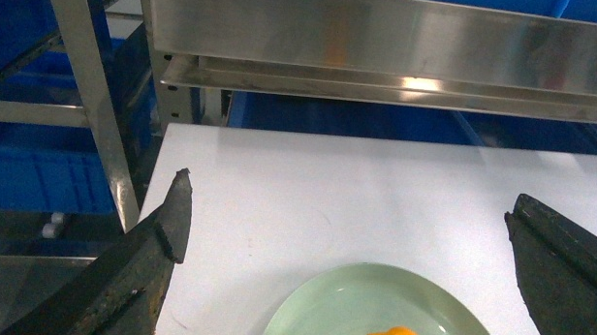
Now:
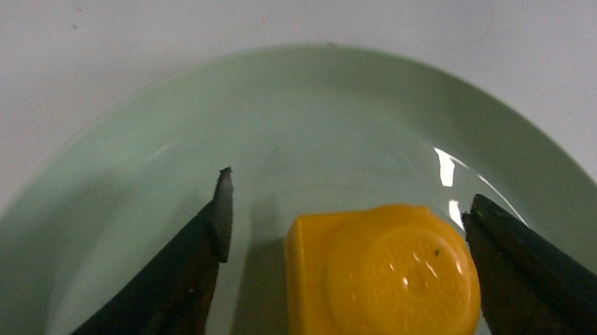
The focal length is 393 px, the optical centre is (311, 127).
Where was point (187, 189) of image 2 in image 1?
[312, 330]
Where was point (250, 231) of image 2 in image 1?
out of view
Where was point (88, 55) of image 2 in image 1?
[258, 269]
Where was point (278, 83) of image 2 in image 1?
[343, 279]
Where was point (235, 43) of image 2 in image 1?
[318, 258]
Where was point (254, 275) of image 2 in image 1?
out of view
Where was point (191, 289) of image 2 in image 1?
on the gripper
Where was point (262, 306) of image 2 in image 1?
out of view
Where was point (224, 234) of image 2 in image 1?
on the gripper
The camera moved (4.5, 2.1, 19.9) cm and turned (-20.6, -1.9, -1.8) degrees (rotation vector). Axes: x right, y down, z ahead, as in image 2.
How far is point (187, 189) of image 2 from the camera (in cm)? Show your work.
Match in image 1: (312, 330)
Lens distortion: small
Without the rotation = (312, 330) rotated by (20.6, 1.9, 1.8) degrees = (321, 173)
Disparity in x = 321 - 187 = 134 px
Pixels from centre = 321 - 311 = 10 px
Depth = (focal length × move right - pixels from centre × move ahead) / disparity = (393 × 4.5 - 10 × 19.9) / 134 = (1768.5 - 199) / 134 = 1569.5 / 134 = 11.7 cm
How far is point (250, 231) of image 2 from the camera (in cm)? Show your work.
Match in image 1: out of view, so can't triangulate
Depth ≈ 11.5 cm
